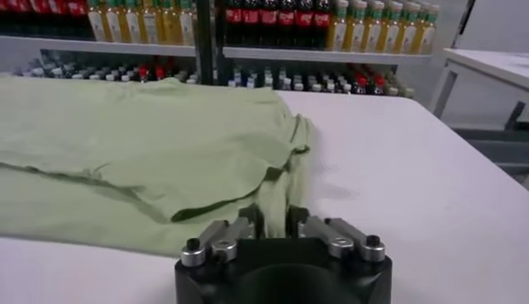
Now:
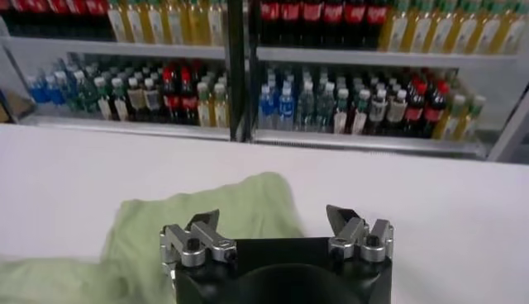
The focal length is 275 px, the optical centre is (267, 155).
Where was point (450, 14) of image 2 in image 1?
[378, 21]
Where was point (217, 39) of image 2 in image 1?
[189, 39]
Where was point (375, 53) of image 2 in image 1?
[322, 51]
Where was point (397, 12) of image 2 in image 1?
[338, 19]
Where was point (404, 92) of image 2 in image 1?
[349, 86]
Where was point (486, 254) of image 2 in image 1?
[353, 129]
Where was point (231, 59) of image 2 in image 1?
[200, 56]
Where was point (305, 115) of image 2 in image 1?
hidden
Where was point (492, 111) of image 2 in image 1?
[420, 101]
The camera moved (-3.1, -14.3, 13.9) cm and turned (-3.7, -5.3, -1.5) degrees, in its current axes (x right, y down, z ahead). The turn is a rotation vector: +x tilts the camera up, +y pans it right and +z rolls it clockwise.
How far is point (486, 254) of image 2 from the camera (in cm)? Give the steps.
Match in image 1: (353, 129)
Lens distortion: small
Without the rotation = (353, 129) rotated by (3.7, 5.3, 1.5) degrees = (384, 112)
Disparity in y = 112 − 254 = -142 px
Pixels from centre = 112 − 155 = -43 px
Depth = (focal length × move down − pixels from centre × move ahead) ÷ disparity = (275 × (-14.3) − (-43) × 13.9) ÷ (-142) = (-3932.5 − (-597.7)) ÷ (-142) = -3334.8 ÷ (-142) = 23.5 cm
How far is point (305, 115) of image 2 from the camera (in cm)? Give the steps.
Match in image 1: hidden, so can't triangulate
Estimated depth ≈ 110.6 cm
